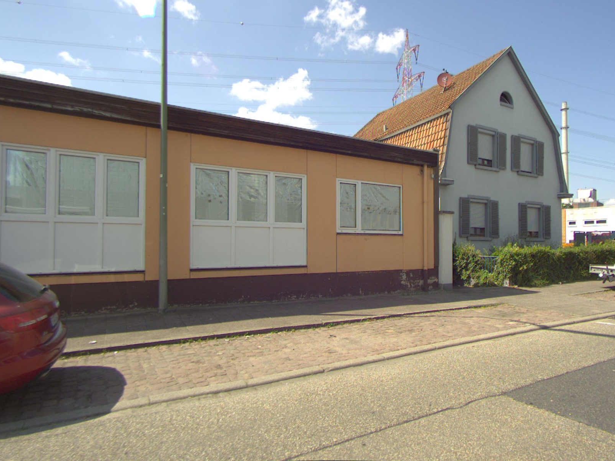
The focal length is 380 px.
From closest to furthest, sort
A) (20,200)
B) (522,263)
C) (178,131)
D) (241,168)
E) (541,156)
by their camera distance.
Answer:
(20,200) → (178,131) → (241,168) → (522,263) → (541,156)

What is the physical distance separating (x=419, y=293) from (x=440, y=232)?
2.38 metres

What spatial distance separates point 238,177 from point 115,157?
2436 mm

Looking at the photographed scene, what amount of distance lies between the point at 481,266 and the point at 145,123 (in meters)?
11.9

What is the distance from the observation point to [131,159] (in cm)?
772

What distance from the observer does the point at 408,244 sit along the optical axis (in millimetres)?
10918

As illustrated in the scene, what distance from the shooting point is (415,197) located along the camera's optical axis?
36.4 ft

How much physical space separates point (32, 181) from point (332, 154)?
6229 mm

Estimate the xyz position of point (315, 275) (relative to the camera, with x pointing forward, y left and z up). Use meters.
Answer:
(9.55, -0.21, -1.08)

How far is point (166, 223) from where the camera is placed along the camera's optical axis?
26.1 feet

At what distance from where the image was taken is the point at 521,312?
7.77 m

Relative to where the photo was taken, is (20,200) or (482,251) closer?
(20,200)

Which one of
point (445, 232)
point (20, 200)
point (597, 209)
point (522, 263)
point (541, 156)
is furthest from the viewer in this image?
point (597, 209)

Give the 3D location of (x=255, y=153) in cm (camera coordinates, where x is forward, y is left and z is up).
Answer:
(882, 118, 169)

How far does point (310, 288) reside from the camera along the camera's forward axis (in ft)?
31.0

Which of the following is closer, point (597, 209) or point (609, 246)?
point (609, 246)

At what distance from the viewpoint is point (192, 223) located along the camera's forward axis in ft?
27.0

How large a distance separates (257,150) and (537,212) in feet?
53.2

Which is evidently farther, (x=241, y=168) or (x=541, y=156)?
(x=541, y=156)

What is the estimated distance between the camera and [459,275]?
1459cm

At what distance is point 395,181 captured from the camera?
10758mm

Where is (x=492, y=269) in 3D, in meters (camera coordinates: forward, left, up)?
(13.25, -6.70, -1.37)

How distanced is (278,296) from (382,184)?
429 centimetres
